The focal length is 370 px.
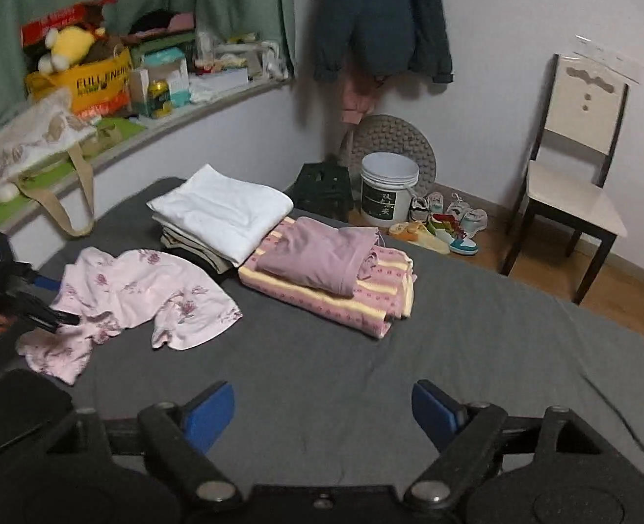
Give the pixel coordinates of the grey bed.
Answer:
(416, 353)

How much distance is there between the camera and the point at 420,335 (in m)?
0.554

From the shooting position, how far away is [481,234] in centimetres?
157.2

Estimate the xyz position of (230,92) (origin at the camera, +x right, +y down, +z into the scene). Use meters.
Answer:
(-0.284, -0.539, 1.030)

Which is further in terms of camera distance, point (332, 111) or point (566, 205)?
point (332, 111)

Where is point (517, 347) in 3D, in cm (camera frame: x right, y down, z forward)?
(32.8, 13.6, 53.3)

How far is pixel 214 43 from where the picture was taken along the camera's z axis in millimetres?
1152

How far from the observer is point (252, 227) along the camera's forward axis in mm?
633

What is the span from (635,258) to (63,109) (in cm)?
240.0

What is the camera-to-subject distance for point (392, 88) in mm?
1589

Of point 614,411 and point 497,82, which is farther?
point 497,82

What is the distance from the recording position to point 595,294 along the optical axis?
130.9 cm

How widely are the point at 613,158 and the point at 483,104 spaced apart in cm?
64.8

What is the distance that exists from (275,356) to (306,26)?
1274 millimetres

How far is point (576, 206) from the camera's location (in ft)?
3.530

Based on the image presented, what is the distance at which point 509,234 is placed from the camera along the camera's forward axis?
1600 mm

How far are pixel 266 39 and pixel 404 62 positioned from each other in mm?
497

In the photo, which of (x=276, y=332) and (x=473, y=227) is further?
(x=473, y=227)
